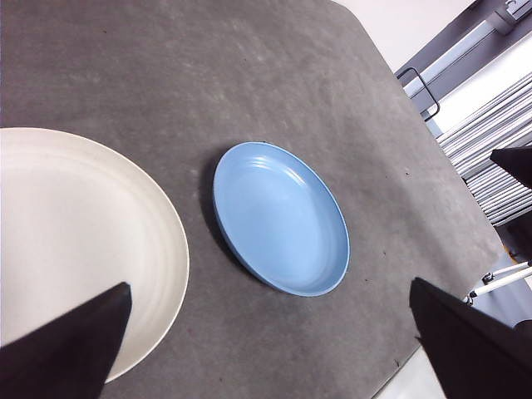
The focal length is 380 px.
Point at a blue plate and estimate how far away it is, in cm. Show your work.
Pixel: (279, 216)
Opposite edges: (228, 150), (332, 288)
Size in the image = √((332 − 228)² + (288 − 150)²) = 173 px
Actual size ≈ 19.3 cm
Depth = focal length × actual size ÷ size in the image = 380 × 19.3 ÷ 173 = 42.4 cm
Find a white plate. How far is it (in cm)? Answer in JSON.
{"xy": [89, 224], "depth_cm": 31.5}
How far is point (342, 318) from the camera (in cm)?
44.5
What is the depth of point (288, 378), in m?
0.36
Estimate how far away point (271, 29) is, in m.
0.71
